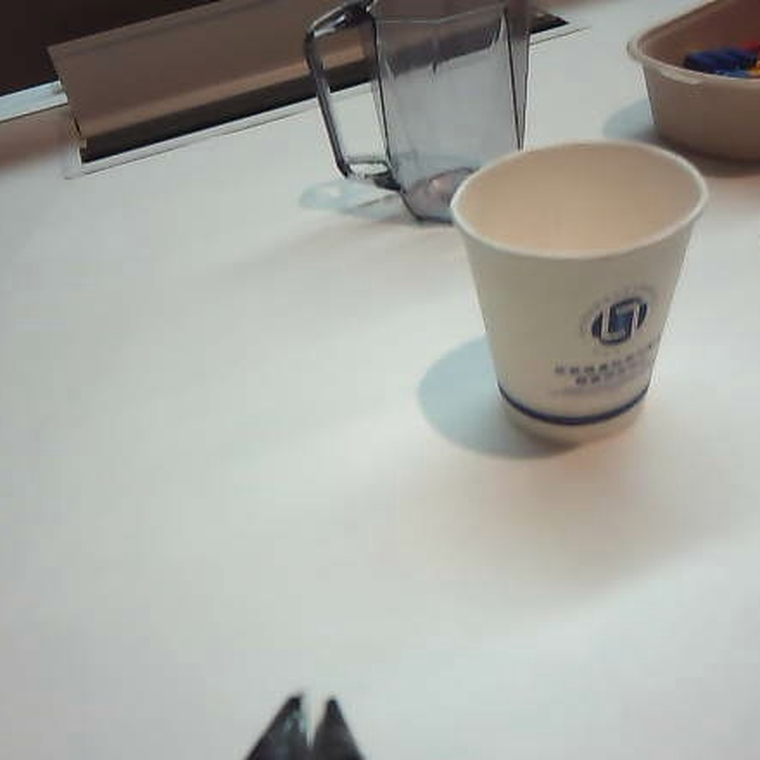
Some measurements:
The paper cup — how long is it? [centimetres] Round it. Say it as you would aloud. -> Ten centimetres
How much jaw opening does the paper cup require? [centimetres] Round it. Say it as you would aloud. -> Six centimetres
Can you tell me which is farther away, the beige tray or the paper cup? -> The beige tray
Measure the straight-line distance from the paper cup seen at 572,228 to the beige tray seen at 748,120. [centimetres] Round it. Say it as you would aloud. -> Sixteen centimetres
